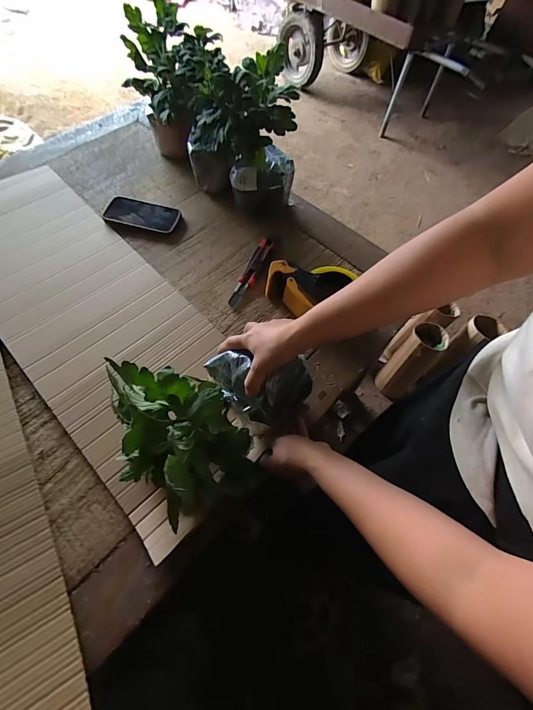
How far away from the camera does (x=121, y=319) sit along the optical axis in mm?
614

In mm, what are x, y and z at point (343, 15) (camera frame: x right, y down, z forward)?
(394, -1737, 1697)

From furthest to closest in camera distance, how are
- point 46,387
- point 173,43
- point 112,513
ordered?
point 173,43
point 46,387
point 112,513

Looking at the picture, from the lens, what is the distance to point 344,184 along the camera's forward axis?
1.852 m

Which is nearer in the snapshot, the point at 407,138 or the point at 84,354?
the point at 84,354

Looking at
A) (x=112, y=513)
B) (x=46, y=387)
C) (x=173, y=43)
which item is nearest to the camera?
(x=112, y=513)

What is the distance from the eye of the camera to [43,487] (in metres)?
0.468

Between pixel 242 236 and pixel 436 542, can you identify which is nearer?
pixel 436 542

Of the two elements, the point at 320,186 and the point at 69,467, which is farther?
the point at 320,186

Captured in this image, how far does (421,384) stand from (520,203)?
101.9 centimetres

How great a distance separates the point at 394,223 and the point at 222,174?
1.285 m

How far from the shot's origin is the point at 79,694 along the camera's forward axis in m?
0.353

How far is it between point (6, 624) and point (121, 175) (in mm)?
848

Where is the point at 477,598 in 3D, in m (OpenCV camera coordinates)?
(0.136, 0.158, 0.214)

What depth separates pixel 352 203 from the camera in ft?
5.849

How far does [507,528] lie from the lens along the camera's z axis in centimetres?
26.5

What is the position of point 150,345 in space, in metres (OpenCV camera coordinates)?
(-0.208, -0.017, 0.591)

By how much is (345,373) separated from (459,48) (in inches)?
87.53

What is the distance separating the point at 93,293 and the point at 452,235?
0.610 meters

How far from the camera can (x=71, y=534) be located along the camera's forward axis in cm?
44.4

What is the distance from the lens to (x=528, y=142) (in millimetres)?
2061

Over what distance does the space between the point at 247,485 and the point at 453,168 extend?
2284mm

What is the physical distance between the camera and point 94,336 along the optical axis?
0.594m
